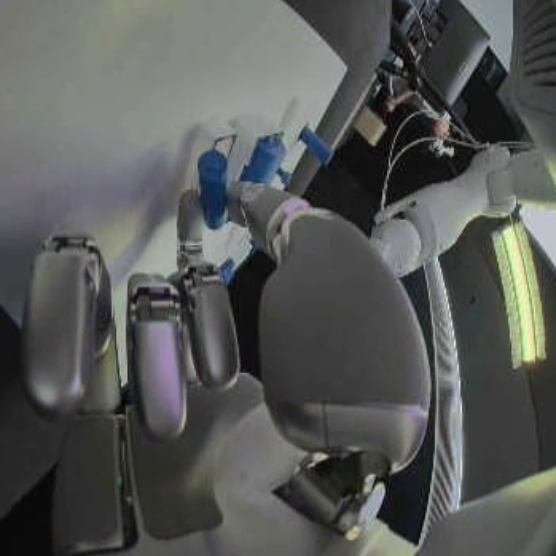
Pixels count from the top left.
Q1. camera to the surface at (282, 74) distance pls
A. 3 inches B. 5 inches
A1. B

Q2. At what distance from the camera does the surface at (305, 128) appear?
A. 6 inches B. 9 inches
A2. B

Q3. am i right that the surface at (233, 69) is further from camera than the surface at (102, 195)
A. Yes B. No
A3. A

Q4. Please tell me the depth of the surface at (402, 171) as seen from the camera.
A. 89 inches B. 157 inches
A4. A

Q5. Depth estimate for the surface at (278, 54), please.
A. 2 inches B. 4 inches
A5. B

